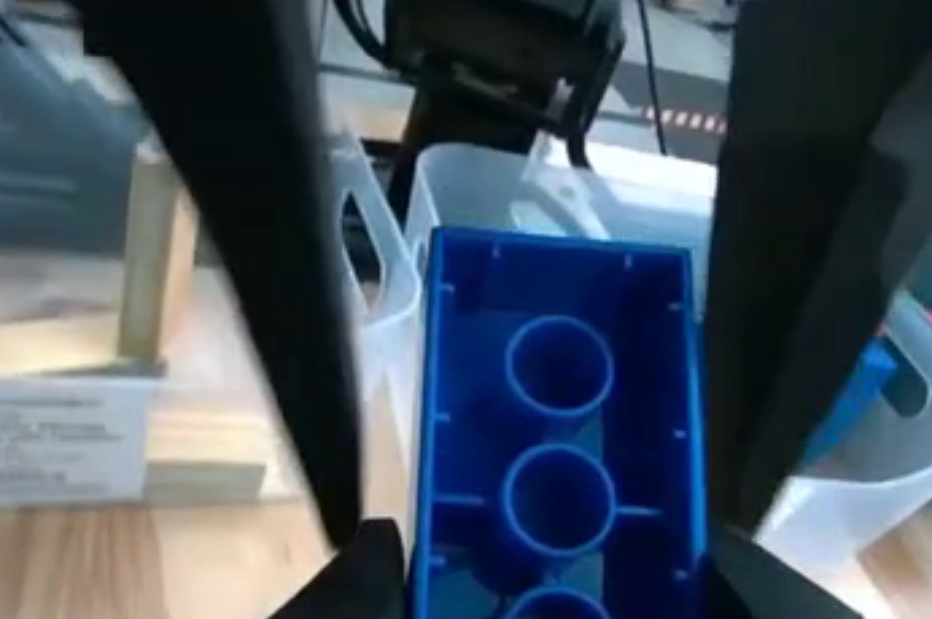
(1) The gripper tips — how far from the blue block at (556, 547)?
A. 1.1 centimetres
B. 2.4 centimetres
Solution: A. 1.1 centimetres
